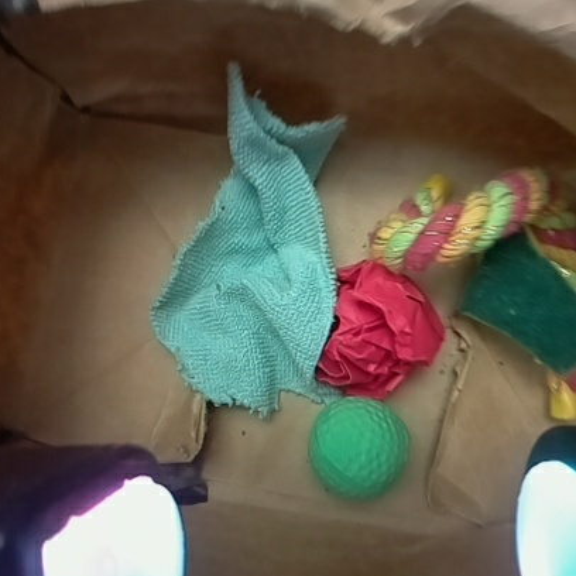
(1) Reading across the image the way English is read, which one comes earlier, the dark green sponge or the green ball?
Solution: The green ball
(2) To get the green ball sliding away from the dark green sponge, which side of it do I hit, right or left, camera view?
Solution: Right
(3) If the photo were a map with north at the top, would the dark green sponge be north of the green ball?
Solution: Yes
